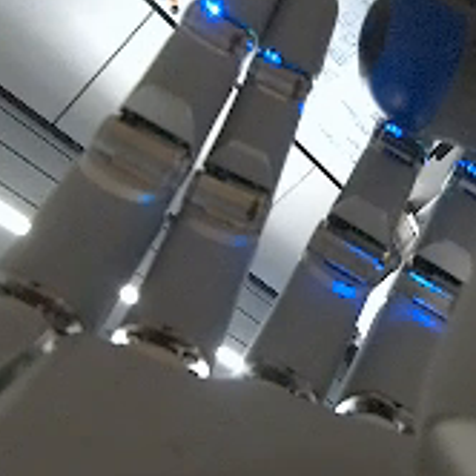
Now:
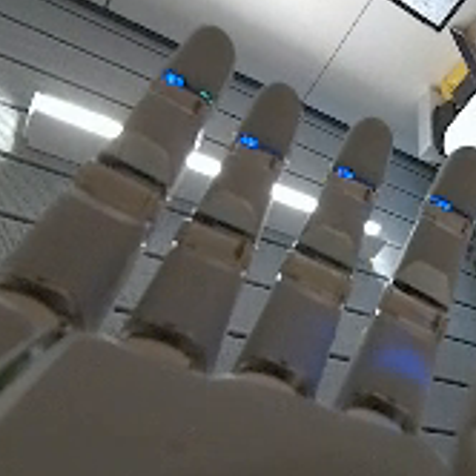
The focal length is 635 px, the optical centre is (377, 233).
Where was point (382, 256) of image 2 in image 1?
hidden
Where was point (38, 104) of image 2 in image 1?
out of view
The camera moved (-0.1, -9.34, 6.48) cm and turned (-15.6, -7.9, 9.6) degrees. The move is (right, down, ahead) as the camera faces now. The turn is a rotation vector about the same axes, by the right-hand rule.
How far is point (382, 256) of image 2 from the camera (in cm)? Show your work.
Same point in image 1: hidden, so can't triangulate
Depth by eye ~ 250.1 cm
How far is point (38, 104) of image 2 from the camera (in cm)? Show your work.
Same point in image 1: out of view, so can't triangulate
Depth by eye ~ 173.8 cm
